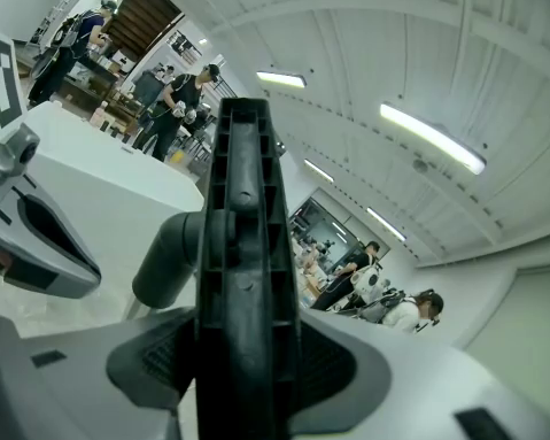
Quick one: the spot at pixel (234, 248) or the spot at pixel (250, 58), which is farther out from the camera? The spot at pixel (250, 58), by depth.
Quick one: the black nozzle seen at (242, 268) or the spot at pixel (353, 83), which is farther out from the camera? The spot at pixel (353, 83), by depth.
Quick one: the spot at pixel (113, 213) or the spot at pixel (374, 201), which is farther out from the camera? The spot at pixel (374, 201), by depth.
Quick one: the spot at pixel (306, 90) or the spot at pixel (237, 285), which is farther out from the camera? The spot at pixel (306, 90), by depth.
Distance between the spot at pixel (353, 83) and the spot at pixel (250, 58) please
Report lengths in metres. approx 2.31 metres
